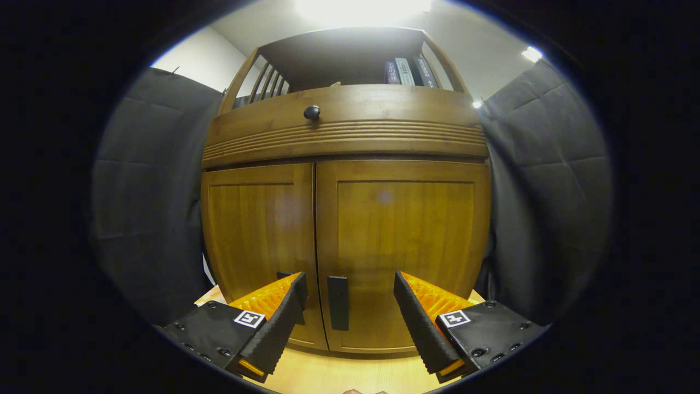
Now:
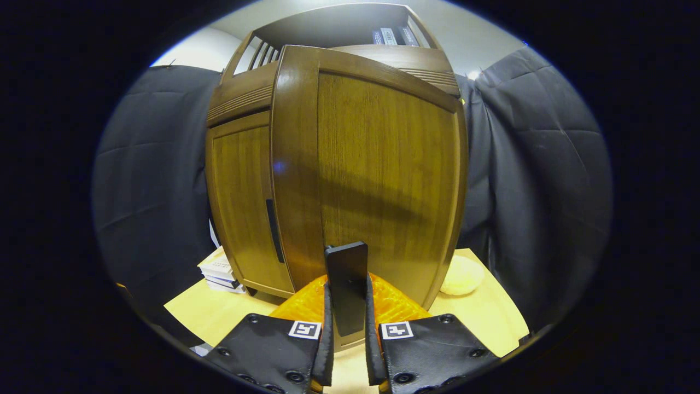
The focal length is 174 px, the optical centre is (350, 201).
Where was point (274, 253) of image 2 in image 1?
hidden
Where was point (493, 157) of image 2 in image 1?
[491, 194]
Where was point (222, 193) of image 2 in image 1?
[222, 248]
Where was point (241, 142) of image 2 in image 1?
[243, 197]
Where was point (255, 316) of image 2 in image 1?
on the gripper
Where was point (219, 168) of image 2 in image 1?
[218, 221]
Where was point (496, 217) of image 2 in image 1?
[496, 253]
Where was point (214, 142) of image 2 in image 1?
[210, 190]
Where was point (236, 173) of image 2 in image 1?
[238, 232]
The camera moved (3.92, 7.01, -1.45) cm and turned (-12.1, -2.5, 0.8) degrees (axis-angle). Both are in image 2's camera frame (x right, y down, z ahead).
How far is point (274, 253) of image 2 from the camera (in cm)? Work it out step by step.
Match in image 1: hidden, so can't triangulate
Estimated depth ≈ 33.1 cm
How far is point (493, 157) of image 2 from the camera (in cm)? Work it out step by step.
Match in image 1: (491, 194)
Lens distortion: too large to triangulate
Estimated depth ≈ 74.9 cm
